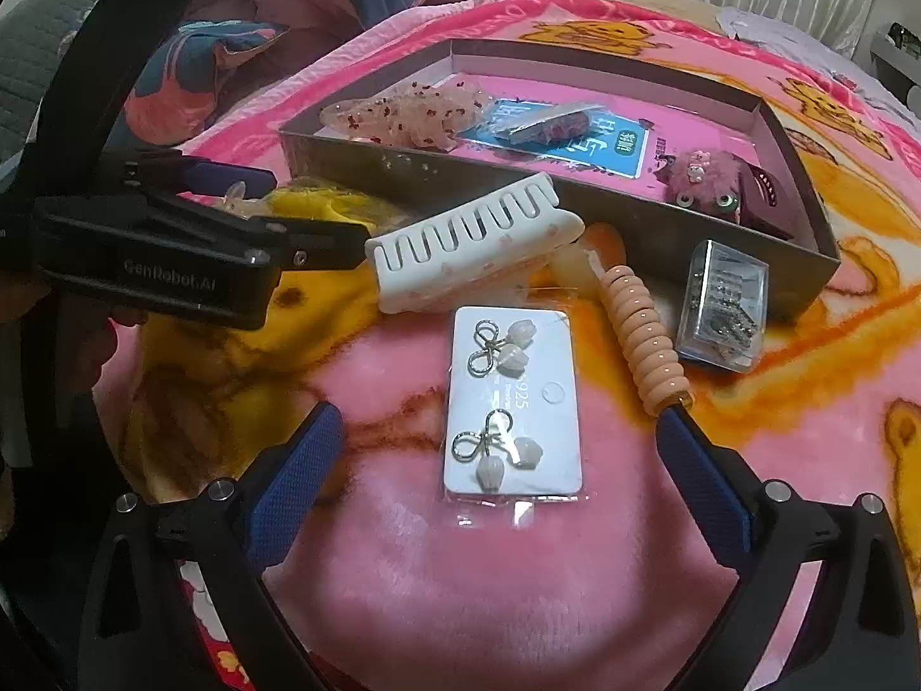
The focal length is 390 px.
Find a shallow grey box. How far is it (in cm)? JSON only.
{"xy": [420, 181], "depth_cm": 17.4}
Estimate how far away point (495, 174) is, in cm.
15.4
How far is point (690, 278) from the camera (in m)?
0.14
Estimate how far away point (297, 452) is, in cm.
8.3
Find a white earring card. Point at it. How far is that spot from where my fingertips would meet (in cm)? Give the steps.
Where the fingertips would meet: pixel (502, 407), depth ≈ 12.9 cm
White earring card: pixel (540, 394), depth ≈ 11.8 cm
Ahead = object depth - fingertip depth = 11.8 - 12.9 = -1.1 cm
Right of the fingertips ≈ 1.2 cm
Down from the fingertips ≈ -0.7 cm
Straight-line distance = √(ahead² + right² + down²) = √((-1.1)² + 1.2² + (-0.7)²) = 1.8 cm
